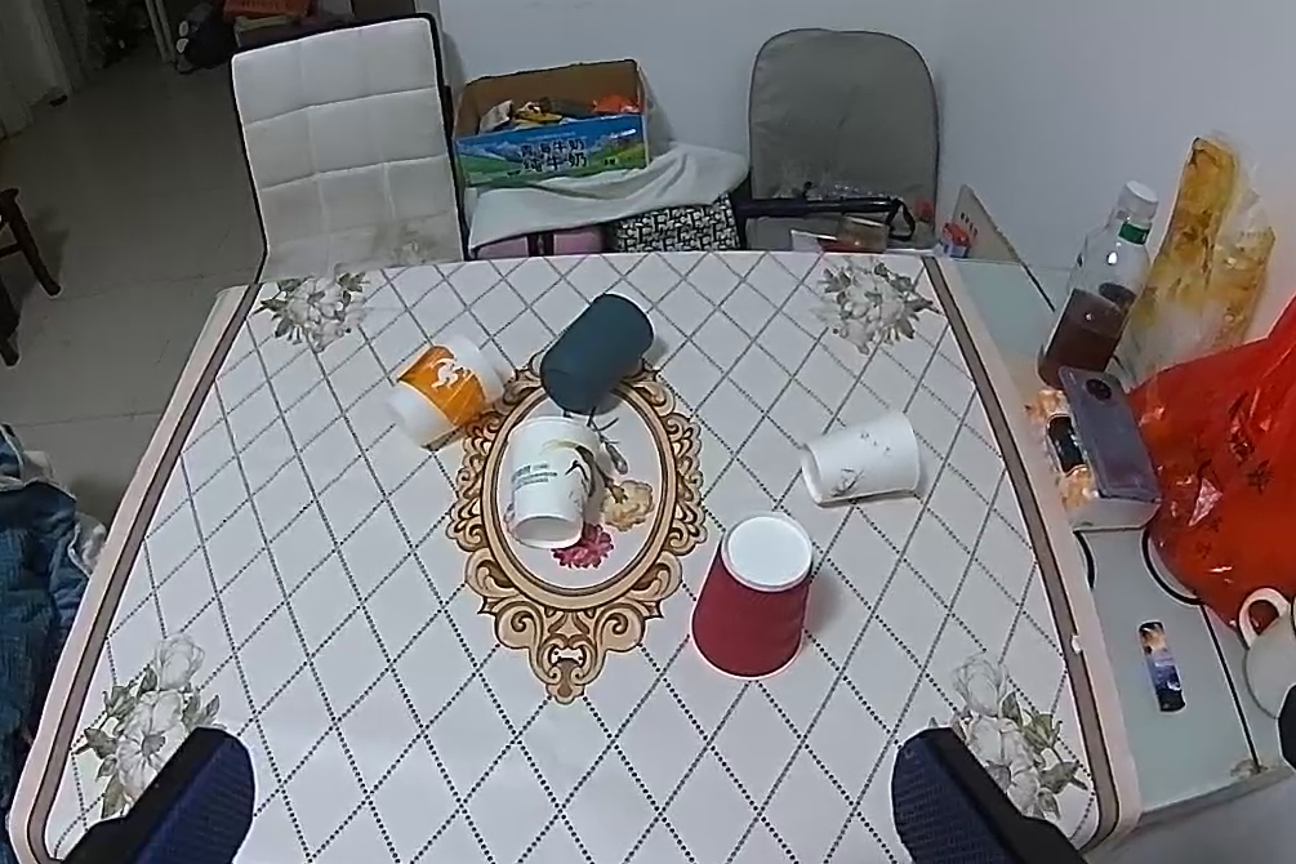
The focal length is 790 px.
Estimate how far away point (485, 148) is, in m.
1.293
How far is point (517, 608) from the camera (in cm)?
61.3
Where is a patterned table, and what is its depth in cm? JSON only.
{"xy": [333, 659], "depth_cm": 59.0}
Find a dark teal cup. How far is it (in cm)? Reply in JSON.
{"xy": [596, 351], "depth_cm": 70.5}
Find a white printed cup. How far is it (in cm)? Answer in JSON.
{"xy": [551, 482], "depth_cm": 61.6}
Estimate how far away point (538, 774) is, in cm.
52.8
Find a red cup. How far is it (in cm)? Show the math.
Position in the image: (756, 597)
Edge pixels: (705, 577), (806, 613)
Span in the image = √((806 − 705)² + (613 − 577)²) = 107 px
Actual span ≈ 7.3 cm
Depth = focal length × actual span ÷ span in the image = 790 × 7.3 ÷ 107 = 53.9 cm
